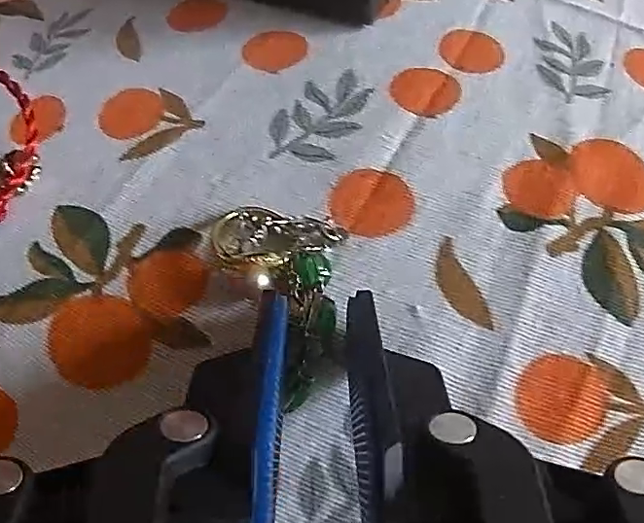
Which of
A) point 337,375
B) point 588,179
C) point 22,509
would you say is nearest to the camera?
point 22,509

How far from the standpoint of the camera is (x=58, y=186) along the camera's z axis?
0.516 ft

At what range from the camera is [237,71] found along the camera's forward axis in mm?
176

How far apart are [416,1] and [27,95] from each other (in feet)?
0.449

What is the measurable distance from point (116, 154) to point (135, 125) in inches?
0.44

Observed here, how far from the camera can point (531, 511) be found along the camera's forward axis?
67mm

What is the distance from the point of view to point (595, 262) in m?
0.136

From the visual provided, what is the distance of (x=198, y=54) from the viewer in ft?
0.593

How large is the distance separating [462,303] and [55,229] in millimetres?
106

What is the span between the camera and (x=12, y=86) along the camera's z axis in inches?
6.62

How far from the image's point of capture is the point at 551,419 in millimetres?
119

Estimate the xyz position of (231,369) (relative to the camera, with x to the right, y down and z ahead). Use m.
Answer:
(-0.015, 0.018, 0.097)

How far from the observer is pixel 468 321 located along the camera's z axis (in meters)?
0.132

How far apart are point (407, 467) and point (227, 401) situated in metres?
0.029

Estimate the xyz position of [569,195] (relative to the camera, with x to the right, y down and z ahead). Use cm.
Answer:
(6.5, -1.5, 14.6)

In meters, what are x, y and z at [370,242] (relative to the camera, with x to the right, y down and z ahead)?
(0.011, -0.004, 0.143)

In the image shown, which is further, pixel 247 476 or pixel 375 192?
pixel 375 192

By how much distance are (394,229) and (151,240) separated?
60 millimetres

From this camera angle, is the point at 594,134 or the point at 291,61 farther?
the point at 291,61

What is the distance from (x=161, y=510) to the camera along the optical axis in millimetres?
67

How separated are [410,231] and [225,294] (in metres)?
0.047

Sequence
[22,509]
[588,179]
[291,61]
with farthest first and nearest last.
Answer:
[291,61], [588,179], [22,509]

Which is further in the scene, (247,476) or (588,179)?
(588,179)
